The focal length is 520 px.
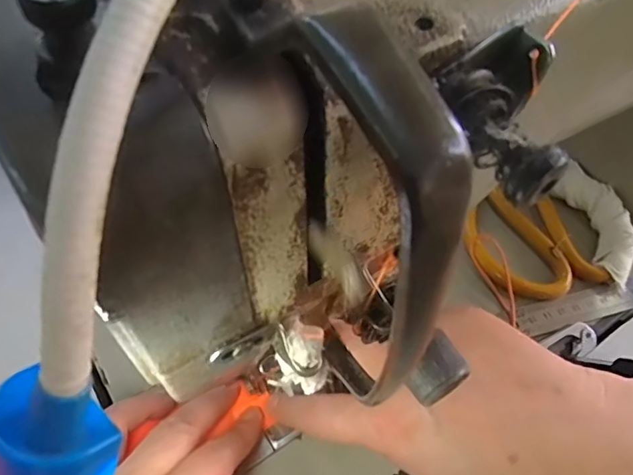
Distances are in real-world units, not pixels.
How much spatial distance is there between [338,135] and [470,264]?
0.242 m

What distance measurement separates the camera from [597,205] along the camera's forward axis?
337 millimetres

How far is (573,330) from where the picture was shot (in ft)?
0.947

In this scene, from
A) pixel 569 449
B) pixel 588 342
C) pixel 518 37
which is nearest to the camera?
pixel 518 37

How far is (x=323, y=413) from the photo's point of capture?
22.4 cm

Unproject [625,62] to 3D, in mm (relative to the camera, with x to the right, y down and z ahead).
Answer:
(212, -119, 345)

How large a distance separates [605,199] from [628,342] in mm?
98

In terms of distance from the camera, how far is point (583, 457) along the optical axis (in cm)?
18.0

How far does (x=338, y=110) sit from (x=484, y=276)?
9.75 inches

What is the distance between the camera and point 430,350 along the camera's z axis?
15.2cm

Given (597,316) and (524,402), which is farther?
(597,316)

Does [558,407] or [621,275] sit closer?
[558,407]

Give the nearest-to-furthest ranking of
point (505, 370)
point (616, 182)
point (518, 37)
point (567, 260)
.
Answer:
1. point (518, 37)
2. point (505, 370)
3. point (567, 260)
4. point (616, 182)

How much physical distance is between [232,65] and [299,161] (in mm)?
23

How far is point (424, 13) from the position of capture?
0.097 m

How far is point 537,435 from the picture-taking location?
0.185m

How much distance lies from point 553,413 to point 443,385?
0.070 m

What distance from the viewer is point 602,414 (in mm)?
186

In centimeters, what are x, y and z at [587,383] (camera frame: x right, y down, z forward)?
(10.5, 5.7, 19.6)

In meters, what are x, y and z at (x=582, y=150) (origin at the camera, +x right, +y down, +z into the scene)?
(0.218, -0.071, 0.414)

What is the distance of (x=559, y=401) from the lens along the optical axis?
0.627 feet

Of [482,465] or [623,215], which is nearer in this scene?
[482,465]
